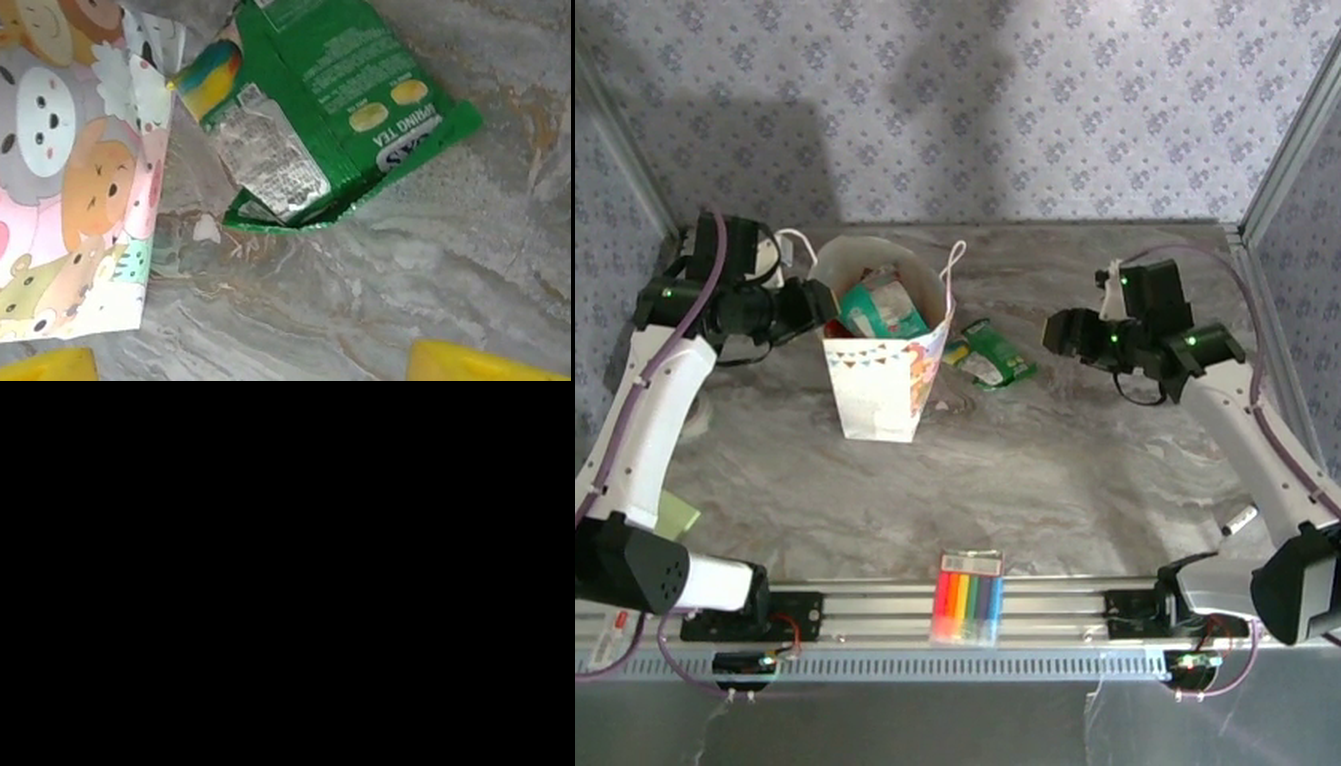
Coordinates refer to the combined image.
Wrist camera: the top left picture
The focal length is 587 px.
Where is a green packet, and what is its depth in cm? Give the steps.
Pixel: (327, 106)
Edges: (226, 167), (390, 31)
Size in pixels = sqrt((390 - 226)**2 + (167 - 31)**2) = 213 px
Actual size ~ 10.7 cm
Distance = focal length * actual size / size in pixels = 587 * 10.7 / 213 = 29.5 cm
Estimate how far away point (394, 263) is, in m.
0.30
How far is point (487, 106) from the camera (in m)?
0.28
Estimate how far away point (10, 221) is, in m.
0.26
